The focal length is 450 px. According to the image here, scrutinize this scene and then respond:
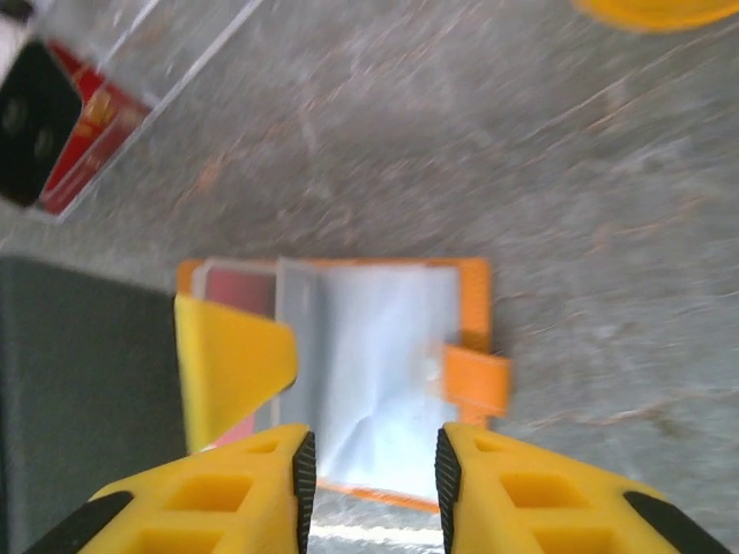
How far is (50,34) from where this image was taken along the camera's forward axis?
219 mm

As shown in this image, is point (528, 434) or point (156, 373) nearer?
point (156, 373)

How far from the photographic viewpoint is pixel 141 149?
0.845 feet

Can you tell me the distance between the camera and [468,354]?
6.96 inches

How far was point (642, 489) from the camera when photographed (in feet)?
0.210

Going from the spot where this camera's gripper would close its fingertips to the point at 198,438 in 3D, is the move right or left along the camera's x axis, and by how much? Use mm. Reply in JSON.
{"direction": "left", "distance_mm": 39}

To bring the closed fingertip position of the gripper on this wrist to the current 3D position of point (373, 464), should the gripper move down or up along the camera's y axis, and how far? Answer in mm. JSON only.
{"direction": "down", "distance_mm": 46}

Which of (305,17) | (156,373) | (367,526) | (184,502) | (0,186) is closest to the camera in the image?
(184,502)

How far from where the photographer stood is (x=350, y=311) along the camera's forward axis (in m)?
0.199

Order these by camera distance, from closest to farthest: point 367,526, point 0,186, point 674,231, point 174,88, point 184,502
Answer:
point 184,502 < point 0,186 < point 674,231 < point 367,526 < point 174,88

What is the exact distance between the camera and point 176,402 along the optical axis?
0.317 ft

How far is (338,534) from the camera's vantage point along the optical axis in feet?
0.670

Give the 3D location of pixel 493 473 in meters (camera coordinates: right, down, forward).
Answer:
(0.018, 0.031, 0.069)

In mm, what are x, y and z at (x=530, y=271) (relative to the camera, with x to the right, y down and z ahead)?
(64, -1, 185)

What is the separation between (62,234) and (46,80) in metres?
0.175

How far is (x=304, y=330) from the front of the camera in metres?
0.195

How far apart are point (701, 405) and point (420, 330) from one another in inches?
4.16

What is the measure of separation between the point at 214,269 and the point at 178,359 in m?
0.114

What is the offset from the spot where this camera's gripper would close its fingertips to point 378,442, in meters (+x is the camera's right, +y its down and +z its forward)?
(0.001, 0.037, 0.097)

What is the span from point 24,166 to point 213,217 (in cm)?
10.4

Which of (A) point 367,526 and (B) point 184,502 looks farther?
(A) point 367,526

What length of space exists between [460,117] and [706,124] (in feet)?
0.305

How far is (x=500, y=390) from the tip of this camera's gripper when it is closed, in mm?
96

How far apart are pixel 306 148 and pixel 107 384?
158 millimetres

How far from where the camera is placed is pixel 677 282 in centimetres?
16.8

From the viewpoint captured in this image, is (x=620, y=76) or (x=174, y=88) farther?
(x=174, y=88)

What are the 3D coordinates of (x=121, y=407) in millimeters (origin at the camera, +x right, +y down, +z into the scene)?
(-52, 28, 92)
